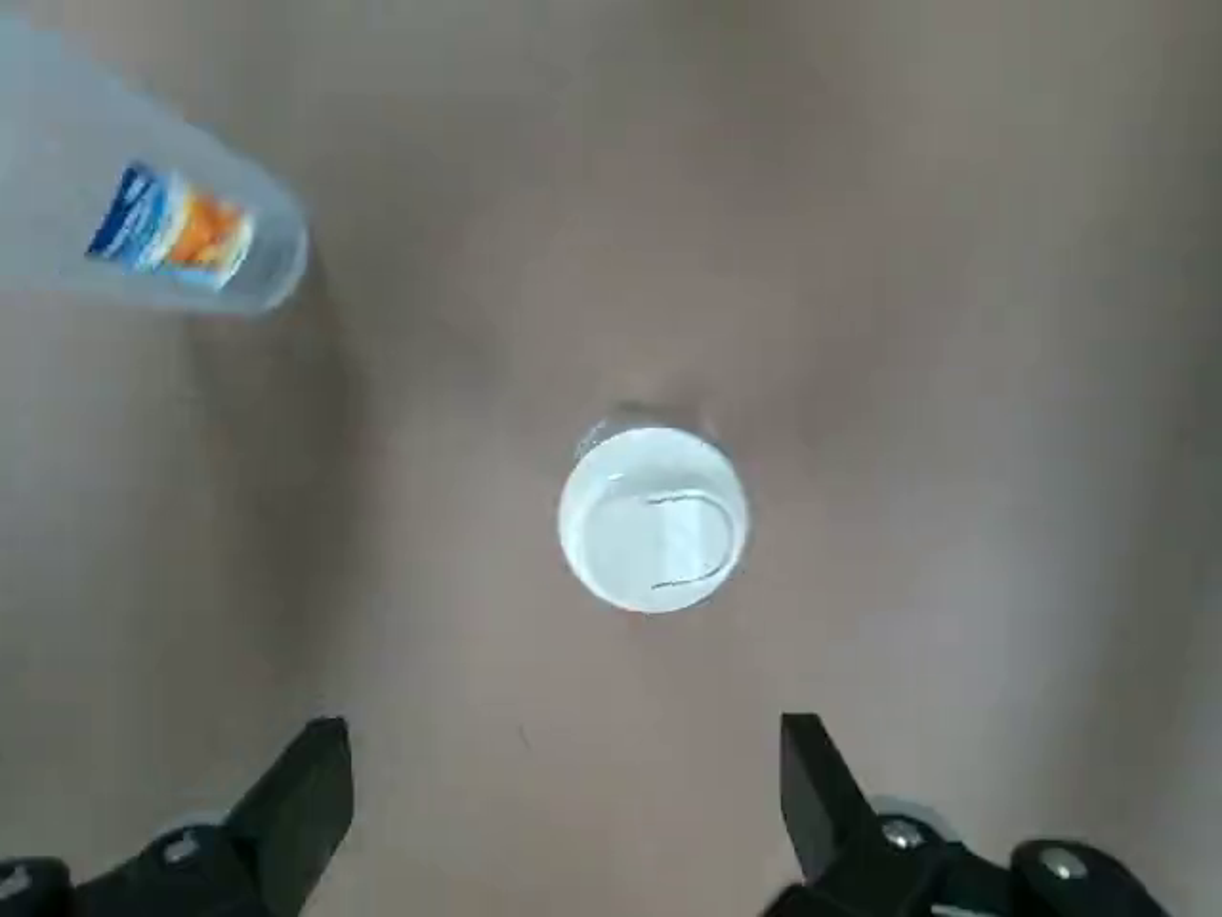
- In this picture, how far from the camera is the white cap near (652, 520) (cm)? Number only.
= 20.2
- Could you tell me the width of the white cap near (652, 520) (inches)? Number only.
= 2.2
